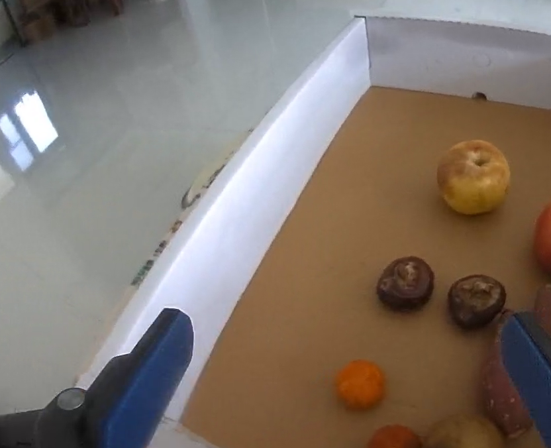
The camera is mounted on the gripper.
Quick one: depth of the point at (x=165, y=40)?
251.0 centimeters from the camera.
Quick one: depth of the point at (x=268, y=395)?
Its depth is about 27.0 centimeters.
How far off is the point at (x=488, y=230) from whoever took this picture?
31.0 centimeters or so.
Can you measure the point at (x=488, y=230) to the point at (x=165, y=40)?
Around 269.5 centimeters, point to point.
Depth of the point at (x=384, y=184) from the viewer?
Roughly 37.6 centimeters.
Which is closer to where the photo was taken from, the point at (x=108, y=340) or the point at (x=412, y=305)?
Looks like the point at (x=108, y=340).
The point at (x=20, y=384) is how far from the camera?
About 103.2 centimeters from the camera.
